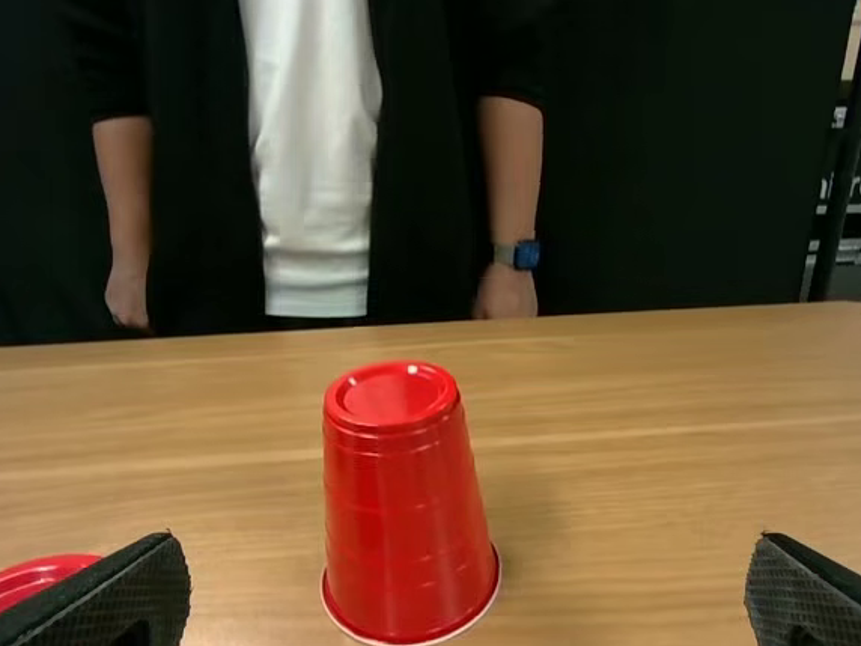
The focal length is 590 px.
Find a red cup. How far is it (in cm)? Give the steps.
Pixel: (411, 575)
Endpoints: (325, 504), (482, 504)
Size in the image = 482 − 325 = 157 px
True size ≈ 7.5 cm
Depth = focal length × true size ÷ size in the image = 590 × 7.5 ÷ 157 = 28.2 cm
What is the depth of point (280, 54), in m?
0.55
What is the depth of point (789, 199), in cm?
83.8
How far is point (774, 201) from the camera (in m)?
0.83
